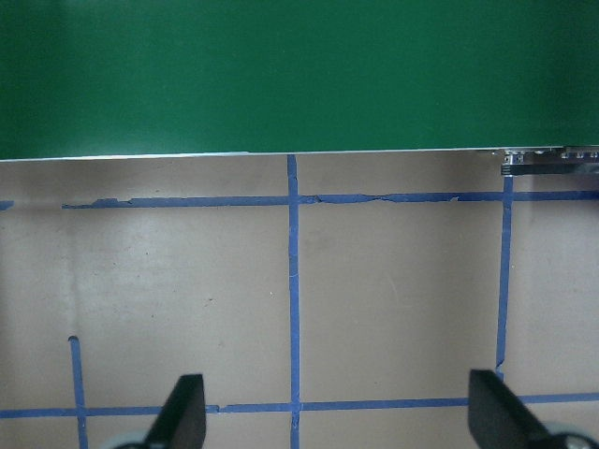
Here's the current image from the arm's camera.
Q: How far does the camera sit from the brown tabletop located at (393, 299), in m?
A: About 0.497 m
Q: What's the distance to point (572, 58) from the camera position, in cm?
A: About 39.4 cm
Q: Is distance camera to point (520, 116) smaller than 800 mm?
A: Yes
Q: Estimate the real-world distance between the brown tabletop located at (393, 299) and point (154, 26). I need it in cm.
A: About 36.7 cm
